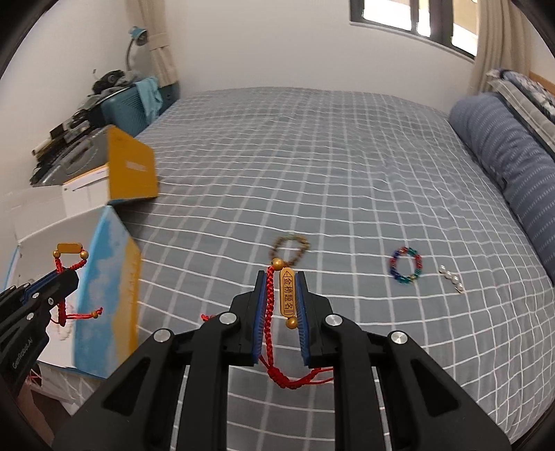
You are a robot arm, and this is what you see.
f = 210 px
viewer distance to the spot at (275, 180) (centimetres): 46
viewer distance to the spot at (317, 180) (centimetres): 46
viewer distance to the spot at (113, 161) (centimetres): 24
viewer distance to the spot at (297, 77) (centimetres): 89
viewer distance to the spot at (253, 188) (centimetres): 44
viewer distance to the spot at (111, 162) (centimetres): 23
